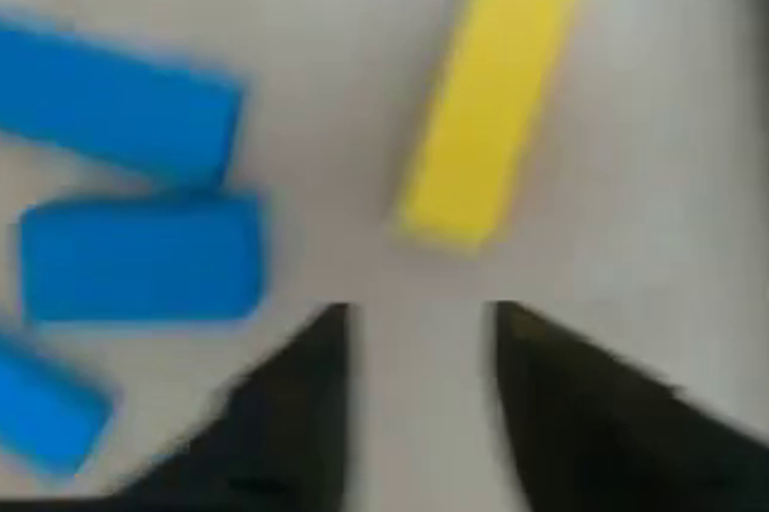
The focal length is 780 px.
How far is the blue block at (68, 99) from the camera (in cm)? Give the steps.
Physical size: about 3.0 cm
Edge pixels: (55, 146), (86, 40)
Size in the image = sqrt((86 - 55)^2 + (146 - 40)^2) = 110 px
Depth = focal length * physical size / size in the image = 780 * 3.0 / 110 = 21.3 cm
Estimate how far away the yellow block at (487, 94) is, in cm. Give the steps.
Physical size: about 2.7 cm
Edge pixels: (440, 78), (540, 113)
Size in the image = sqrt((540 - 440)^2 + (113 - 78)^2) = 106 px
Depth = focal length * physical size / size in the image = 780 * 2.7 / 106 = 19.9 cm
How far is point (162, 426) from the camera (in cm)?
24.2
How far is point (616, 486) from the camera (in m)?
0.065
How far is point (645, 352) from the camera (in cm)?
22.5
